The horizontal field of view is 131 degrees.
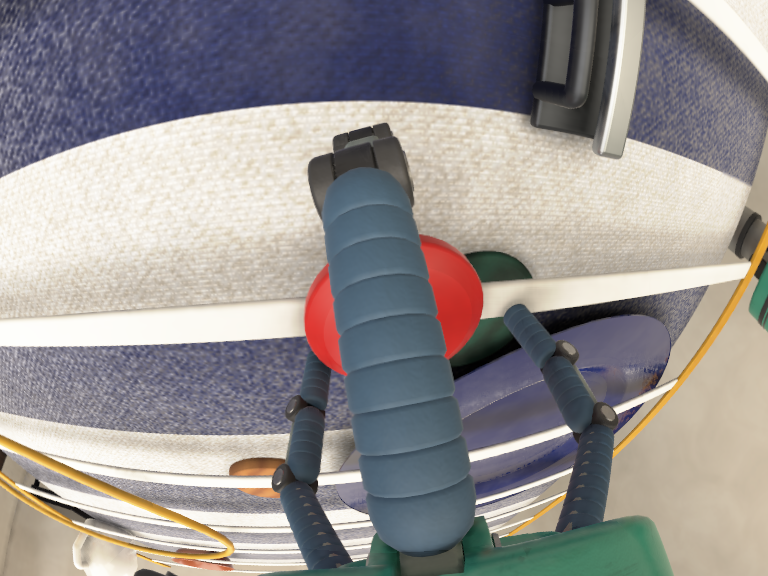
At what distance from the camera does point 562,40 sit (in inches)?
4.98

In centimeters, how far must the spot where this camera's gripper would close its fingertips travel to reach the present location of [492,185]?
8.0

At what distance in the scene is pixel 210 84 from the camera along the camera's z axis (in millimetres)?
127

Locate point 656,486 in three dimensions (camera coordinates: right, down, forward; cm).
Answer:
(168.6, 122.8, 133.8)

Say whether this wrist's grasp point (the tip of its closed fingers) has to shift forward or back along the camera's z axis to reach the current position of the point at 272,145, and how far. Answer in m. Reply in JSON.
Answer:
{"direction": "back", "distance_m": 0.023}

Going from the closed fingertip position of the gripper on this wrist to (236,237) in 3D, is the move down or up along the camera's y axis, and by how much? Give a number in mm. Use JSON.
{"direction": "up", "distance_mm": 28}

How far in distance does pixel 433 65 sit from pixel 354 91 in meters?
0.042

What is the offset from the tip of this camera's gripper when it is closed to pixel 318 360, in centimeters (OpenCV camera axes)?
(-5.0, 4.3, 1.2)

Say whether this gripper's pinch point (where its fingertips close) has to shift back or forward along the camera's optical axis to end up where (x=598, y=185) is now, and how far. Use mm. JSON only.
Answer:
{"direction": "forward", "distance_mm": 22}

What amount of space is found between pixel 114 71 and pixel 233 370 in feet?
0.727

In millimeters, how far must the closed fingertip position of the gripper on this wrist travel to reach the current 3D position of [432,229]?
44

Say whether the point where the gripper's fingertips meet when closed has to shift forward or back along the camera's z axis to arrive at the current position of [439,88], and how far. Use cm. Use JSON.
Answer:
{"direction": "back", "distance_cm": 2.6}

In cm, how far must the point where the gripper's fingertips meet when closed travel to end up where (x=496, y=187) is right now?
8.2

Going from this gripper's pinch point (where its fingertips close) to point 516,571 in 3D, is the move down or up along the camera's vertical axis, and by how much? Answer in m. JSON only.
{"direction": "down", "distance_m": 0.036}

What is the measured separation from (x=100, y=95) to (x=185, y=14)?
0.062m

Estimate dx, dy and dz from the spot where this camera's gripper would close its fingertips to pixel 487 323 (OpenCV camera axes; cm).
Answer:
(6.6, 2.8, 7.1)

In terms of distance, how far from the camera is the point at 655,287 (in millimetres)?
204

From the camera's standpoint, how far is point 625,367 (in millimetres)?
329

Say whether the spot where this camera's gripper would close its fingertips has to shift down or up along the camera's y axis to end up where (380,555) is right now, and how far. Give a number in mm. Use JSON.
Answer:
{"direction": "down", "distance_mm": 40}

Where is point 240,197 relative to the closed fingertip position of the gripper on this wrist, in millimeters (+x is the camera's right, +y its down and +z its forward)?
(-90, -47, -10)
